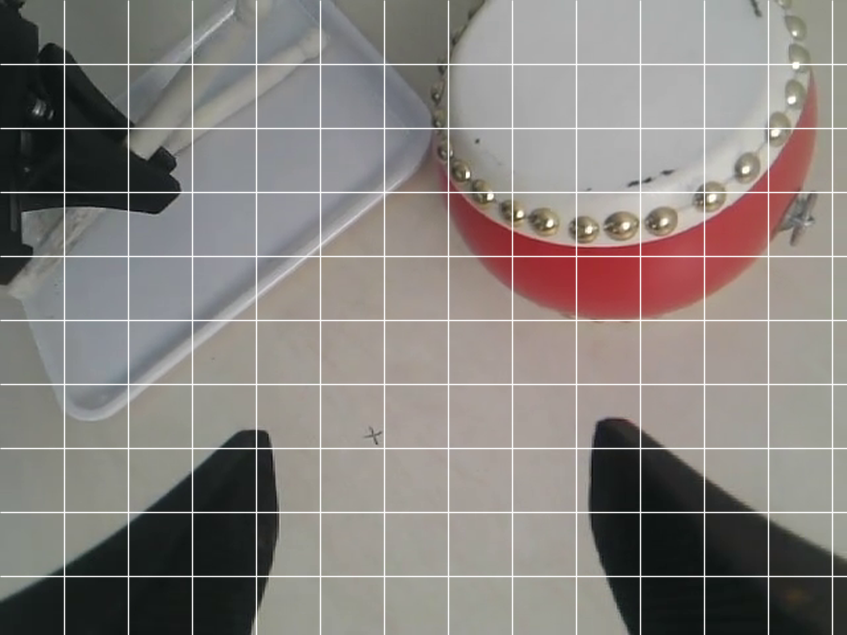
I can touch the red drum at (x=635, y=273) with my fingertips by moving 7 centimetres right, 0 centimetres up and 10 centimetres forward.
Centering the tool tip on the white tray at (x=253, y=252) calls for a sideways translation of 9 centimetres left.
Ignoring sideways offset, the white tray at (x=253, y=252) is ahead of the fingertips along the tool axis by 25 centimetres.
